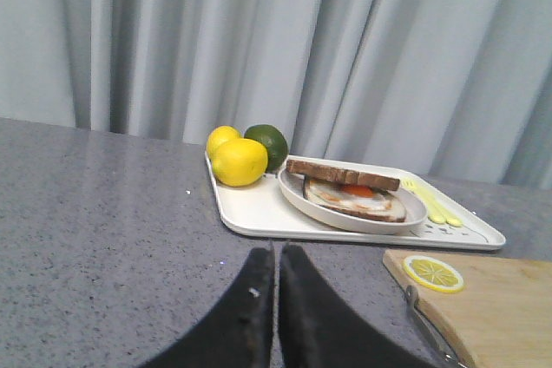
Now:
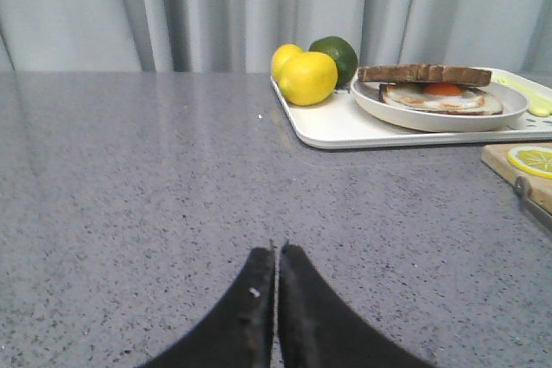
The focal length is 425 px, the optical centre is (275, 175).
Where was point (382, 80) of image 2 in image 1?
[306, 174]
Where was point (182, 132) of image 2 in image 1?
[106, 201]
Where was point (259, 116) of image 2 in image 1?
[188, 192]
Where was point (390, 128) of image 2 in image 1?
[308, 221]
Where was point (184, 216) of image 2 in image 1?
[91, 298]
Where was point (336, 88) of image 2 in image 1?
[265, 171]
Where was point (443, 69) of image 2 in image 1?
[359, 174]
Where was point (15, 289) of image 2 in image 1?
out of view
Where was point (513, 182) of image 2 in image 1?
[405, 289]
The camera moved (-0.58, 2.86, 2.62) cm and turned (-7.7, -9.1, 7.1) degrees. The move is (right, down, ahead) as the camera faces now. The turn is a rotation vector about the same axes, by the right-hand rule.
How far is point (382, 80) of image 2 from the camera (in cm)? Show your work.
In image 1: (306, 174)
Lens distortion: small
Corrected for the turn = (306, 174) rotated by (7.7, 9.1, -7.1) degrees = (372, 108)
Shift in y = 108 - 80 = 28 px
Pixels from centre = 108 - 175 = -67 px
Depth = (focal length · move down - pixels from centre · move ahead) / shift = (425 · 2.86 - (-67) · 2.62) / 28 = (1215.5 - (-175.54)) / 28 = 1391.04 / 28 = 49.7 cm
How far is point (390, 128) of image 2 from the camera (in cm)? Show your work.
In image 1: (308, 221)
Lens distortion: small
Corrected for the turn = (308, 221) rotated by (7.7, 9.1, -7.1) degrees = (379, 155)
Shift in y = 155 - 128 = 27 px
Pixels from centre = 155 - 175 = -20 px
Depth = (focal length · move down - pixels from centre · move ahead) / shift = (425 · 2.86 - (-20) · 2.62) / 27 = (1215.5 - (-52.4)) / 27 = 1267.9 / 27 = 47.0 cm
